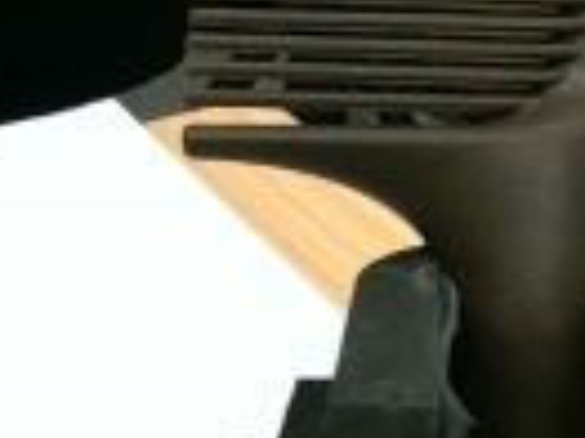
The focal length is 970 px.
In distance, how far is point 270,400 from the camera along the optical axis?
373 millimetres

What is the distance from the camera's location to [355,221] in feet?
1.556

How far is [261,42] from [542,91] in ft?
0.092

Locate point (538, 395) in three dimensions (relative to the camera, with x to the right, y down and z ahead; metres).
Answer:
(0.024, 0.017, 0.092)

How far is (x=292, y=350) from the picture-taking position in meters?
0.394

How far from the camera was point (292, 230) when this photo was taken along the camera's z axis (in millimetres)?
463

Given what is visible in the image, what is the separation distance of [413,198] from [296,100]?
0.015 metres

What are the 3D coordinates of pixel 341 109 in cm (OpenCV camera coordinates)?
(0.5, -1.1, 9.7)

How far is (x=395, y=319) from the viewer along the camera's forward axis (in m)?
0.086

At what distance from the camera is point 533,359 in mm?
92

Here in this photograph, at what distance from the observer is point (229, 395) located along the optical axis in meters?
0.373

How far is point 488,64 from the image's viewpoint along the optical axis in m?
0.095

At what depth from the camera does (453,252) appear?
0.095 m

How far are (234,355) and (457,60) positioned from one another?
0.306 metres

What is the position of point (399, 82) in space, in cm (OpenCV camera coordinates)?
(1.1, -1.3, 9.6)
